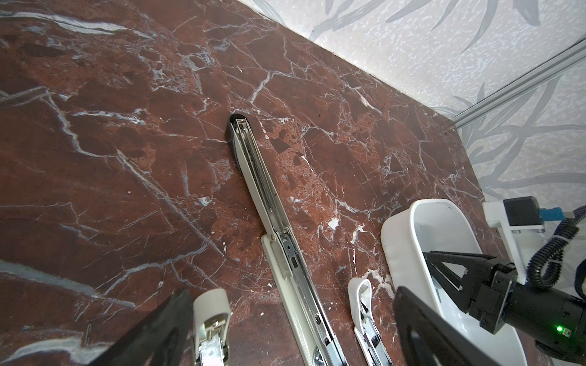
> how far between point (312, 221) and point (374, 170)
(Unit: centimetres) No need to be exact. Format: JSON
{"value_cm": 18}
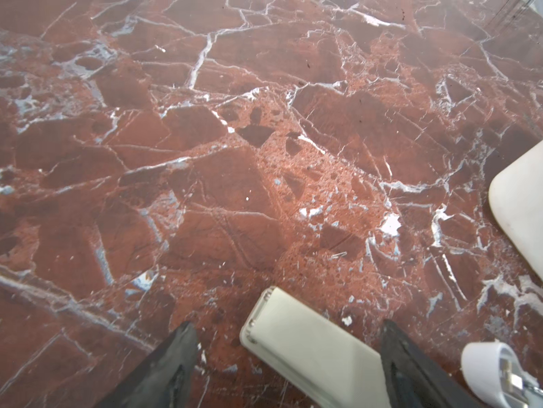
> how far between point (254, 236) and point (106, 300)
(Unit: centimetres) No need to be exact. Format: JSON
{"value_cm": 9}
